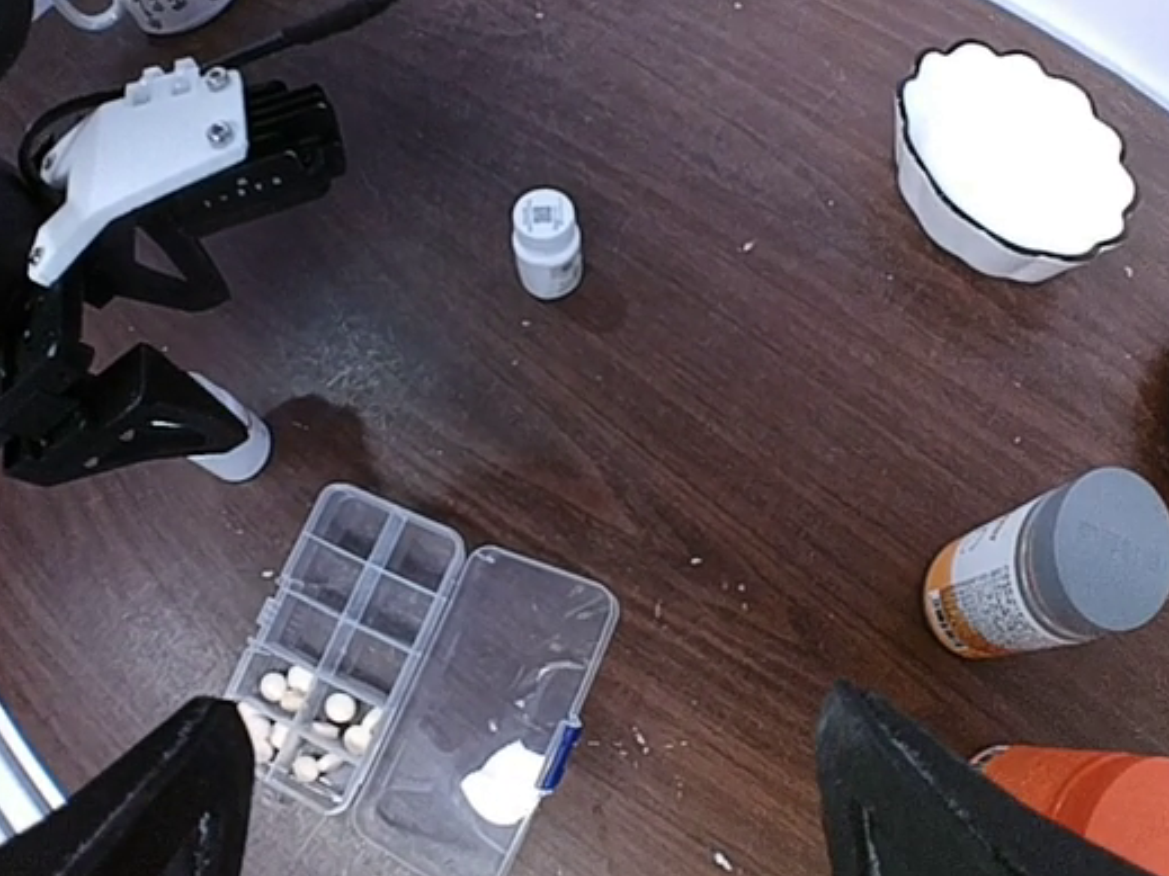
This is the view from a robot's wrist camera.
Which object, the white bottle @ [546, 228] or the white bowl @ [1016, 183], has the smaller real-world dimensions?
The white bottle.

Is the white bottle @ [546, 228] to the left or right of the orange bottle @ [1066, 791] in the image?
Left.

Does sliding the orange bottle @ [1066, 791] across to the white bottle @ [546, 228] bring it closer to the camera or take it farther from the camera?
Farther.

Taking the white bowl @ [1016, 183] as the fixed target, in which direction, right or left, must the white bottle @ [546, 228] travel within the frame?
Right.

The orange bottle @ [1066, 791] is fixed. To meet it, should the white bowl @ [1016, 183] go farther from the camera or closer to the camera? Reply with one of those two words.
Closer.

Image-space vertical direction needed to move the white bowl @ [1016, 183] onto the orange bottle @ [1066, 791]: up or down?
Down.

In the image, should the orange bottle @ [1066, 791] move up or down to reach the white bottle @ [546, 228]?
Up.

